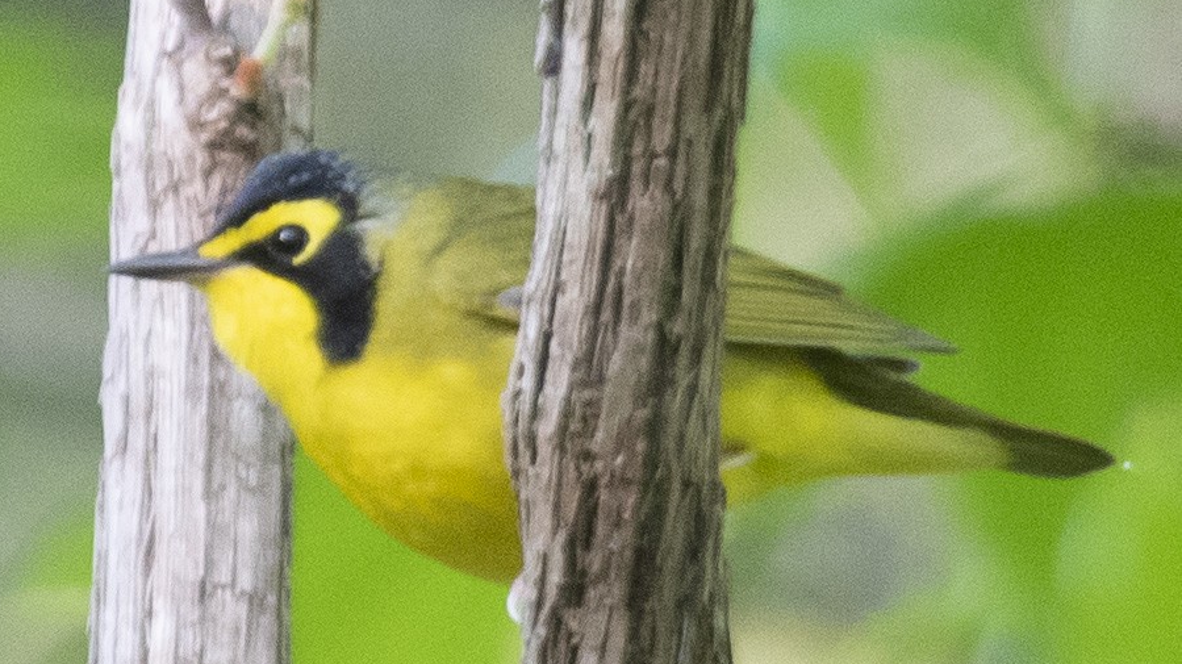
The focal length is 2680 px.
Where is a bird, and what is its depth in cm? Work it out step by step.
Position in the image: (446, 337)
Edge pixels: (111, 270), (1110, 458)
Size in the image = √((1110 - 111)² + (458 - 270)²) = 1017 px
Physical size ≈ 13.0 cm
Distance from the camera = focal length × physical size / size in the image = 2680 × 13.0 / 1017 = 34.3 cm
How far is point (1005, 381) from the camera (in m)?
0.37
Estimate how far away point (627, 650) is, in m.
0.27
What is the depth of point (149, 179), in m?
0.35
